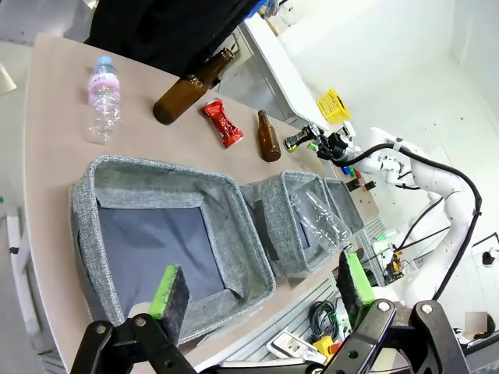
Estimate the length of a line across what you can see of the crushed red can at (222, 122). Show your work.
Actual size ≈ 12.1 cm
Edges: (208, 101), (236, 143)
Size in the image = √((236 − 208)² + (143 − 101)²) = 50 px
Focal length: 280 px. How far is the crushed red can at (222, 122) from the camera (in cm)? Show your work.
Distance = focal length × actual size / size in the image = 280 × 12.1 / 50 = 67.8 cm
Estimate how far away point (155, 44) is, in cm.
57.9
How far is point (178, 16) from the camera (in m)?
0.534
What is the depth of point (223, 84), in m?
2.436
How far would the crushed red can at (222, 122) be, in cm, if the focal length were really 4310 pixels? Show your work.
Distance = focal length × actual size / size in the image = 4310 × 12.1 / 50 = 1043.0 cm
